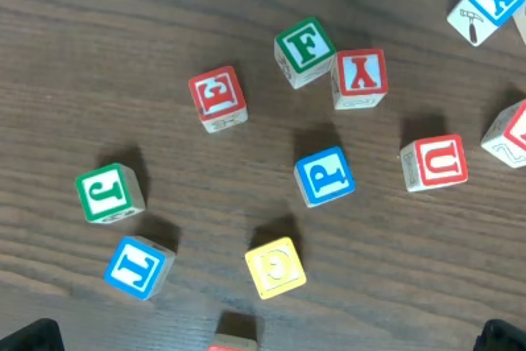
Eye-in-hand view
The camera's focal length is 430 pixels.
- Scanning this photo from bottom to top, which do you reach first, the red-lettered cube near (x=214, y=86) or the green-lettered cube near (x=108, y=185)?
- the green-lettered cube
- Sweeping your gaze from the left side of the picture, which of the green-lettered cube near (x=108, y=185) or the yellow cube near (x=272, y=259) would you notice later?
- the yellow cube
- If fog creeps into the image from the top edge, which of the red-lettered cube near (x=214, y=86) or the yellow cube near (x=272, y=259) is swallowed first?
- the red-lettered cube
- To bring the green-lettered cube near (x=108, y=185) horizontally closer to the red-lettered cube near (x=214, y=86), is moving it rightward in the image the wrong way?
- no
